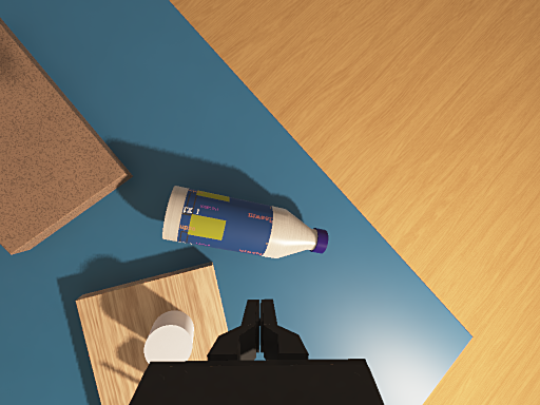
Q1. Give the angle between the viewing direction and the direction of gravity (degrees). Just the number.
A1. 13

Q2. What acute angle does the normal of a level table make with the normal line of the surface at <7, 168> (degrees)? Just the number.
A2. 0

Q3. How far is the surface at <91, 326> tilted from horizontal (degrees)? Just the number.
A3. 0

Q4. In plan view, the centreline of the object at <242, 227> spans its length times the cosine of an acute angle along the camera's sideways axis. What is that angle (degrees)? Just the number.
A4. 12

